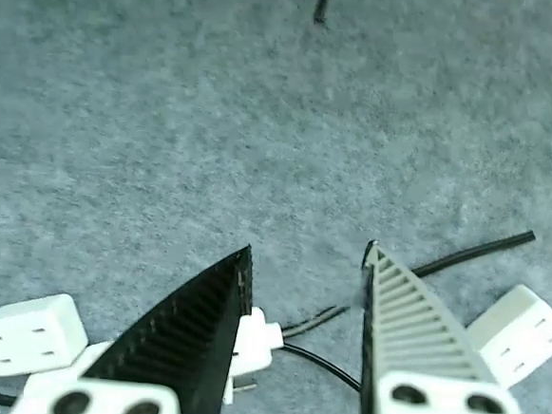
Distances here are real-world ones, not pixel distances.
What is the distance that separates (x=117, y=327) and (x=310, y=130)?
136mm

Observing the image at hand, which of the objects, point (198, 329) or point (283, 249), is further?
point (283, 249)

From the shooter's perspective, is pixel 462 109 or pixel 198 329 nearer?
pixel 198 329

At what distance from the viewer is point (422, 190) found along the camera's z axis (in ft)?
0.67

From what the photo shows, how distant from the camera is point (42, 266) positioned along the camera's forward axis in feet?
0.68

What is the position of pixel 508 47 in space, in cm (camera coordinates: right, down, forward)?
(10.3, -7.1, 19.0)

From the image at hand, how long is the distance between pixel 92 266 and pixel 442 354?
0.562 ft

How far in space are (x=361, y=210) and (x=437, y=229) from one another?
3.9 cm

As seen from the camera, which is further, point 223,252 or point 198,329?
point 223,252

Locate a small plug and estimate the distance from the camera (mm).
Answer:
[253, 342], 198 mm

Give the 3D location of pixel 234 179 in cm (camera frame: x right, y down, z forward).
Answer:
(-1.9, -1.3, 19.9)

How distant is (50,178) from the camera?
0.641 feet

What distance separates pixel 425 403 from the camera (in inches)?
2.94

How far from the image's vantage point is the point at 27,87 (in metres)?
0.18

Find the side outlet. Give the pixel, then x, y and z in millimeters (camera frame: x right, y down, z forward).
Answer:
(27, 334), at (-111, 57, 192)

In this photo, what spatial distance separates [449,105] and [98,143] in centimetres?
16.0

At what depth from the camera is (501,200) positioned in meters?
0.21

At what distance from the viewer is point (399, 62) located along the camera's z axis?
190mm

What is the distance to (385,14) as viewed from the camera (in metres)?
0.18
